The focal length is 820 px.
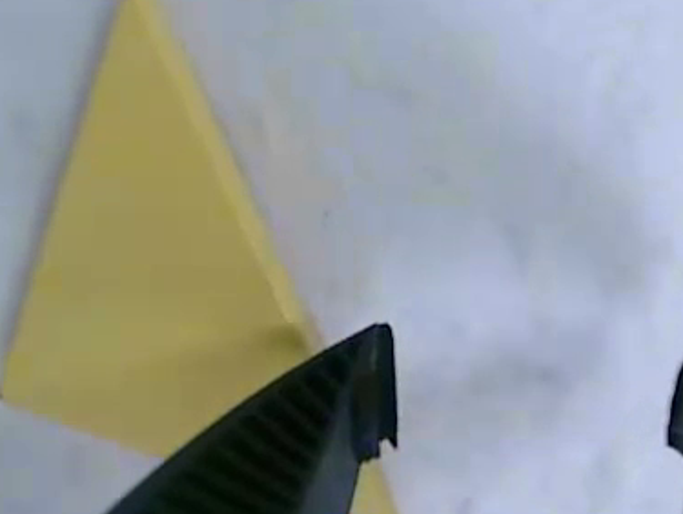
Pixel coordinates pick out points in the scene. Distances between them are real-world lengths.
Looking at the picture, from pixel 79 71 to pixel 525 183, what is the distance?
6.9 cm

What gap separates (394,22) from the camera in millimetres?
122

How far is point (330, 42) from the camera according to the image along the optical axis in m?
0.123

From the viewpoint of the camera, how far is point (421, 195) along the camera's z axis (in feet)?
0.421

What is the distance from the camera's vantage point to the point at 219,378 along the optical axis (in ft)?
0.446

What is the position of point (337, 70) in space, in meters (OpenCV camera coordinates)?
(-0.001, -0.028, 0.124)

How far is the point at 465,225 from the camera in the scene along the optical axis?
0.424 ft

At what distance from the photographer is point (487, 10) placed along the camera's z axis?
4.75 inches

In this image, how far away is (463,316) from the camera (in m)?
0.132

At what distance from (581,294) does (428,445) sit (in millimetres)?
36

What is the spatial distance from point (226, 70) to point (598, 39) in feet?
0.185

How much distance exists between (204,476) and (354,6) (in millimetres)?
69

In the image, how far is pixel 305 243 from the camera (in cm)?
13.1

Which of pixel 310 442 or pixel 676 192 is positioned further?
pixel 676 192

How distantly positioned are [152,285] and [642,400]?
82mm

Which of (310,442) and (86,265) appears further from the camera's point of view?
(86,265)

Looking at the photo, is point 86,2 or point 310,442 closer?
point 310,442

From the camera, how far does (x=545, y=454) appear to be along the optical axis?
137 millimetres

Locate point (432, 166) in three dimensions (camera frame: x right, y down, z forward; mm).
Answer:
(14, -14, 127)

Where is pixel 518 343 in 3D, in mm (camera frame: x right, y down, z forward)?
(29, 14, 133)
